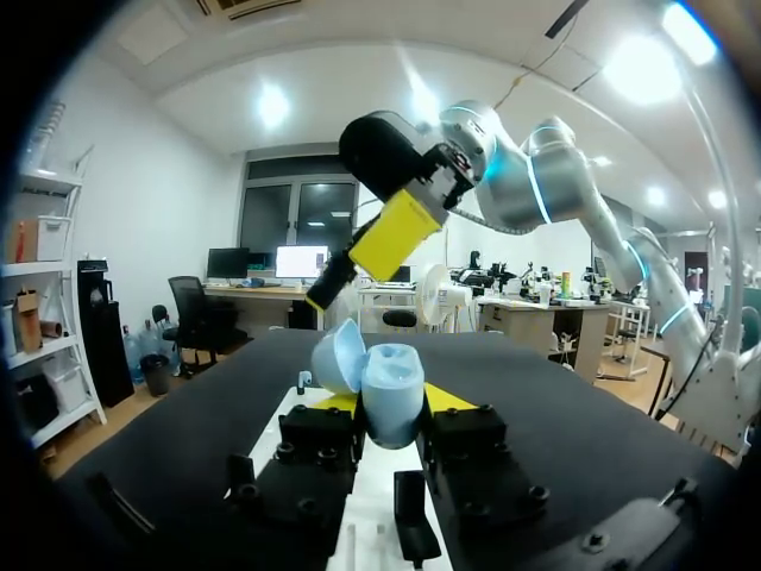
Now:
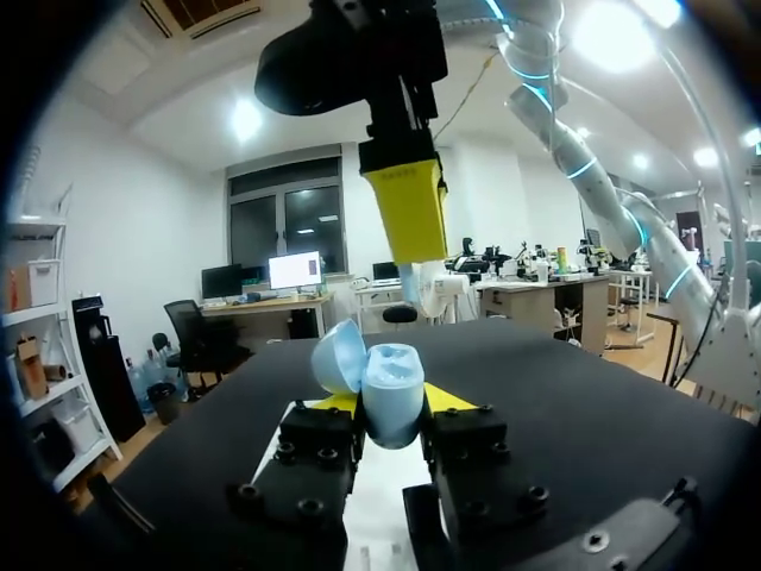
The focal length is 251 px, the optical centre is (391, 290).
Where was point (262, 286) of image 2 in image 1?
[267, 272]
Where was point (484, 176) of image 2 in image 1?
hidden
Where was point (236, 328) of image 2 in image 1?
[236, 311]
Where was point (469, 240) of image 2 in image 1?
[476, 254]
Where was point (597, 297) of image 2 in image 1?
[595, 326]
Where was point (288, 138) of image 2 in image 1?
[312, 130]
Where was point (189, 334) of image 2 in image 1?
[189, 311]
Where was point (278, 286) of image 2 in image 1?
[283, 274]
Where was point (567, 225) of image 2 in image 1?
[576, 250]
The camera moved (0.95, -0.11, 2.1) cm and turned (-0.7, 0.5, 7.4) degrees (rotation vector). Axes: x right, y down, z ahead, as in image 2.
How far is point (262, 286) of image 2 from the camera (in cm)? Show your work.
Same point in image 1: (267, 272)
Lens distortion: too large to triangulate
Depth ~ 256.6 cm
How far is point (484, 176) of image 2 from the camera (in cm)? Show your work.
Same point in image 1: hidden, so can't triangulate
Depth ~ 253.1 cm
